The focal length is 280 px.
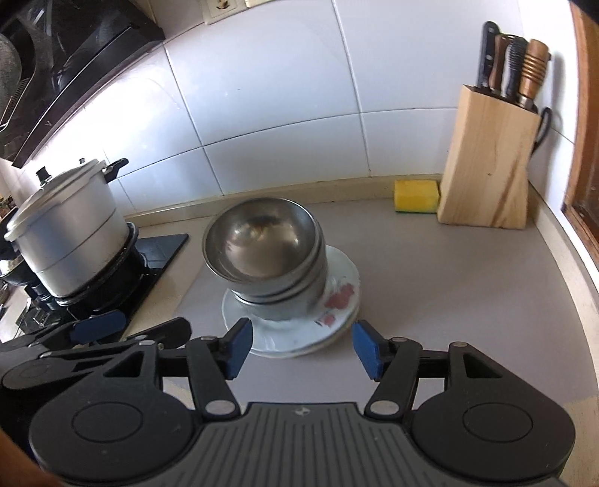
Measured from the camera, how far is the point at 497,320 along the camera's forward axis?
26.6 cm

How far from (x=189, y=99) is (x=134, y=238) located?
29.7 cm

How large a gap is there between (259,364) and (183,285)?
0.239 m

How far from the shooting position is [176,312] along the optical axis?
41.1 centimetres

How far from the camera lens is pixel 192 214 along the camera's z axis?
0.646 m

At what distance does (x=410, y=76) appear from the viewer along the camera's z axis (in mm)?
353

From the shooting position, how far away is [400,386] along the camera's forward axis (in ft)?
0.216

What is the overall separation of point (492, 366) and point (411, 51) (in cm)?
45.8

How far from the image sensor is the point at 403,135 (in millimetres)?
429

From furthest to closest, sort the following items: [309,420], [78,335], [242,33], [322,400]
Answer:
[242,33] → [322,400] → [78,335] → [309,420]

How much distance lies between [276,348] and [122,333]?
32.1 cm

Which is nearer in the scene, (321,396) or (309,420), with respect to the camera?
(309,420)

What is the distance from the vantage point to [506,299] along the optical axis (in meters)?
0.282

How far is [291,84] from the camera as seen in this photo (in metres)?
0.410

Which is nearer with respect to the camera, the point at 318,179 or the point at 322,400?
the point at 322,400

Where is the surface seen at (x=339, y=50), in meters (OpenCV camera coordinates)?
(0.061, -0.337, 0.351)

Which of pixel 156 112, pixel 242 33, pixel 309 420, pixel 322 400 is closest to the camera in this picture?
pixel 309 420

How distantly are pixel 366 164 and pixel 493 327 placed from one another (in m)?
0.356

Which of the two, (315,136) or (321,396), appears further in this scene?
(315,136)

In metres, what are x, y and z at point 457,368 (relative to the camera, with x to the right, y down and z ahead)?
(0.047, 0.032, 0.070)

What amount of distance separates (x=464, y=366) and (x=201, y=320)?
376 mm

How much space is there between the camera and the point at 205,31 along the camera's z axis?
34.9cm

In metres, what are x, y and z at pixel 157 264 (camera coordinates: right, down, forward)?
(-0.305, 0.007, 0.536)
